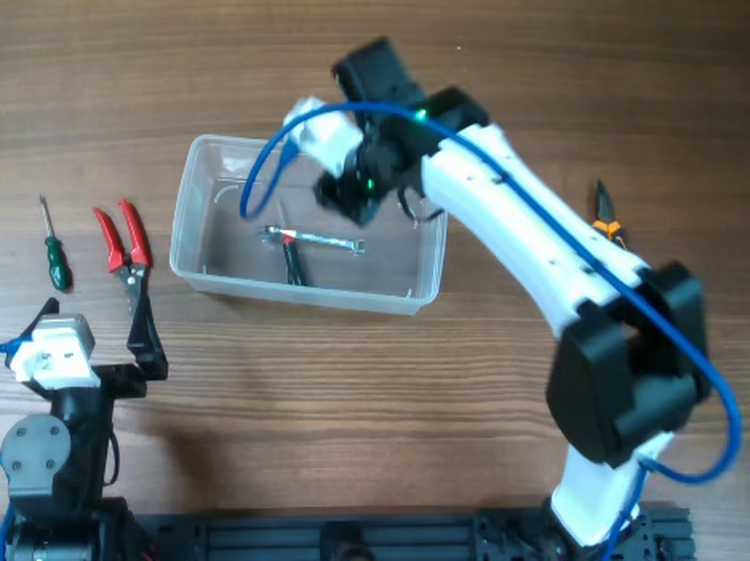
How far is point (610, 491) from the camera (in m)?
0.576
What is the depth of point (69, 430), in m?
0.591
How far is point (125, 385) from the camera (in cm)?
70.3
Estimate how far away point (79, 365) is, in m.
0.700
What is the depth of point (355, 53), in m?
0.629
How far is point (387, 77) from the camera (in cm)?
63.3
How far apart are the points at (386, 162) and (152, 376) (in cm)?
32.7
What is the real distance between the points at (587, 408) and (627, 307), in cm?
7.2
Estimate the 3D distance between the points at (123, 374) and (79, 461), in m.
0.096
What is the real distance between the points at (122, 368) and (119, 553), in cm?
17.8
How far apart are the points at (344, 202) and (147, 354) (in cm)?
24.6
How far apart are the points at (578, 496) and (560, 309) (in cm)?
23.6
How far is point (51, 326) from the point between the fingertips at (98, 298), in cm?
5.6
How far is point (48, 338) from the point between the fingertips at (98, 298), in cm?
6.5
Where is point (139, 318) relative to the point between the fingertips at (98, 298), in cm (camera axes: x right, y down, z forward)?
5.3, 1.9, -4.2
